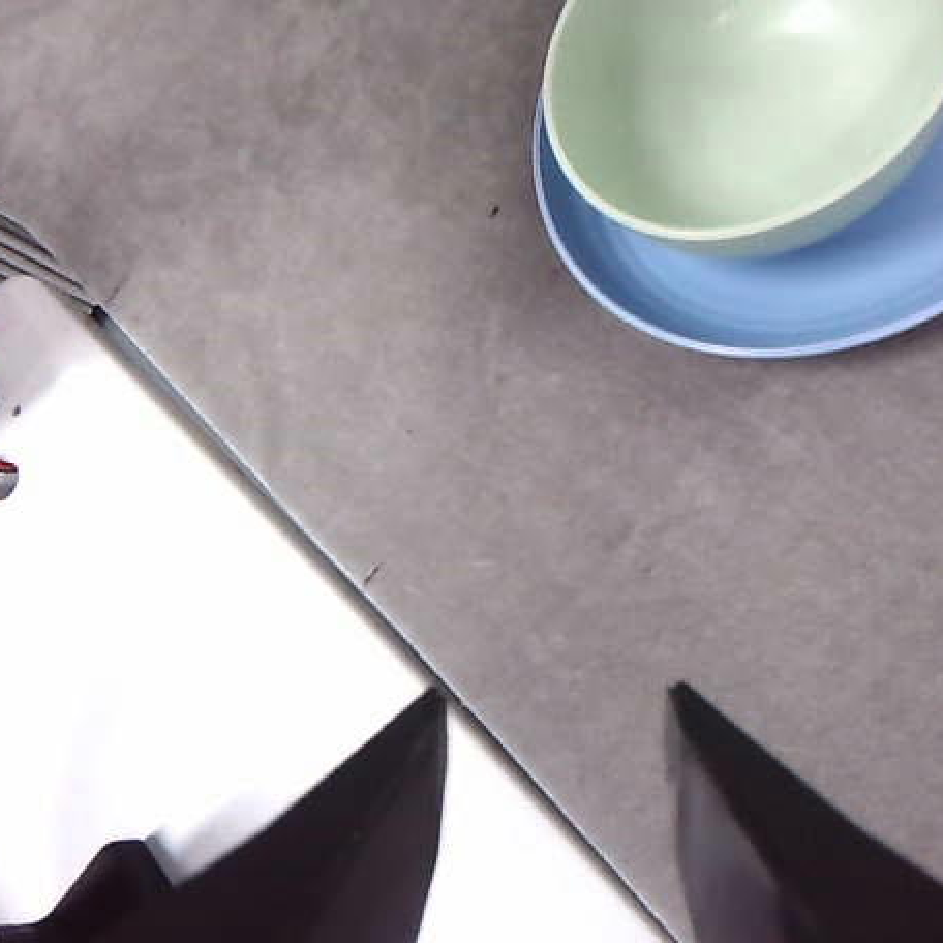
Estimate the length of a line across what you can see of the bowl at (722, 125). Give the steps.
Physical span ≈ 12.7 cm
Opposite edges: (546, 127), (935, 127)
Span in the image = 935 - 546 = 389 px
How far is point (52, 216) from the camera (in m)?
0.510
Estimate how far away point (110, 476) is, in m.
0.441
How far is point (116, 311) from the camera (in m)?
0.470
